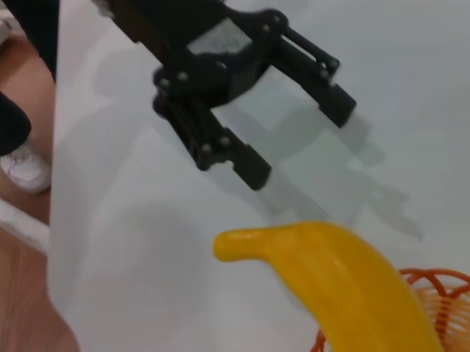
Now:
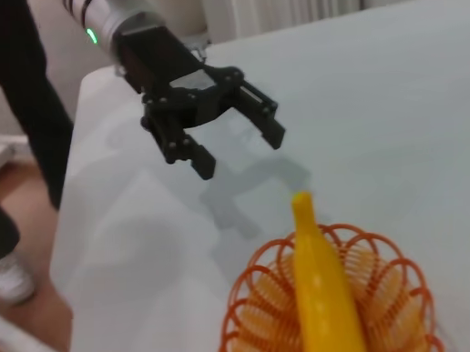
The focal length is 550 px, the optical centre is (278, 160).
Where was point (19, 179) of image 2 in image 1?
[20, 58]
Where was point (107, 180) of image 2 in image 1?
[102, 145]
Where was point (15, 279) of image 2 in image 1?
[33, 170]
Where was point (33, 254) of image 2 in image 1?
[47, 141]
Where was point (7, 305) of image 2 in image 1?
[29, 196]
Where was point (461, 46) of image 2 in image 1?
out of view
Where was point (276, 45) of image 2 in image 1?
out of view
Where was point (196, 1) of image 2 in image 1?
out of view
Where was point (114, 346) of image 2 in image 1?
out of view
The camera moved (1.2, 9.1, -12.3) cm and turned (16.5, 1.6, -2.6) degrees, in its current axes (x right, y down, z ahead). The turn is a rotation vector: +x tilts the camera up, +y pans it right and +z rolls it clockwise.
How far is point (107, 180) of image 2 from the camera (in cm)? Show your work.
In image 1: (102, 145)
Lens distortion: small
Without the rotation = (102, 145) rotated by (-16.5, -1.6, 2.6) degrees = (76, 298)
Disparity in y = 298 - 180 = 118 px
Pixels from centre = 298 - 160 = 138 px
Depth = (focal length * move down - pixels from centre * move ahead) / disparity = (550 * 9.1 - 138 * (-12.3)) / 118 = (5005 - (-1697.4)) / 118 = 6702.4 / 118 = 56.8 cm
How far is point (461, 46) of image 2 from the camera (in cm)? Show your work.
In image 1: out of view, so can't triangulate
Estimated depth: about 69.2 cm
